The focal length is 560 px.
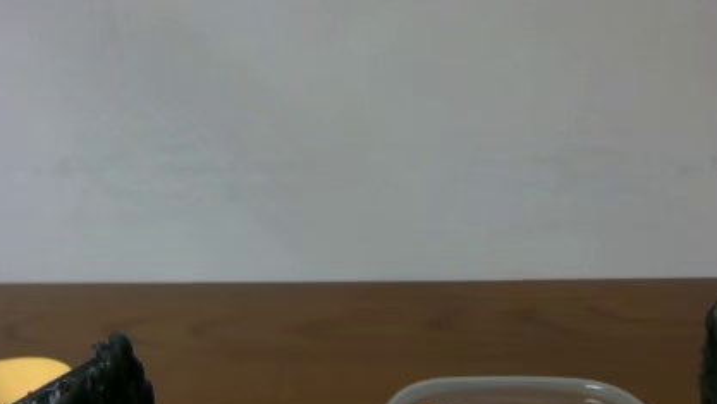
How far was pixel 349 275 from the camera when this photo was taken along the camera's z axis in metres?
0.667

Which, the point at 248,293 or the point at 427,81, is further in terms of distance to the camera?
the point at 248,293

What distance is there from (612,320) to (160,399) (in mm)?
430

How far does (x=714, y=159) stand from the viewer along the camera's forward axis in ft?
1.914

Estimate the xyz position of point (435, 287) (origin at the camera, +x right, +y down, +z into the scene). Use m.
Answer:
(0.091, 0.099, 0.644)

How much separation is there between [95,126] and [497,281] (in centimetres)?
49.0

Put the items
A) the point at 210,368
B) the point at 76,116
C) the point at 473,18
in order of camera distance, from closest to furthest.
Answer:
the point at 210,368 < the point at 473,18 < the point at 76,116

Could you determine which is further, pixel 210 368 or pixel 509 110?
pixel 509 110

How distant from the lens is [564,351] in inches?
20.06

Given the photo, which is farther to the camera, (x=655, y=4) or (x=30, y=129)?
(x=30, y=129)

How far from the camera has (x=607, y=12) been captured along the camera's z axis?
550 mm

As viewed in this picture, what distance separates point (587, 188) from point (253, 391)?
40.5 centimetres

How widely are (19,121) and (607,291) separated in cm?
68.9

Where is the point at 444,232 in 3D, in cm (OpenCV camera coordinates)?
(10.0, 3.5, 64.0)

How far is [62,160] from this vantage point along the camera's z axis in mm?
662

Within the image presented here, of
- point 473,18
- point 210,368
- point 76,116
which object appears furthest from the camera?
point 76,116

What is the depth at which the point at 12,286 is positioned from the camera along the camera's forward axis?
2.328 ft

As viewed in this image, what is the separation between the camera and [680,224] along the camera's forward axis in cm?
60.9

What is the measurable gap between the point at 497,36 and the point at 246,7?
0.264 meters

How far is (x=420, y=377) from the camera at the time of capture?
486 millimetres

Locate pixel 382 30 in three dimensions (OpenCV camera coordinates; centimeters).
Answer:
(2.6, -18.0, 57.9)

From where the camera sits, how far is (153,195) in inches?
26.10

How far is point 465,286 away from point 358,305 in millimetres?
128
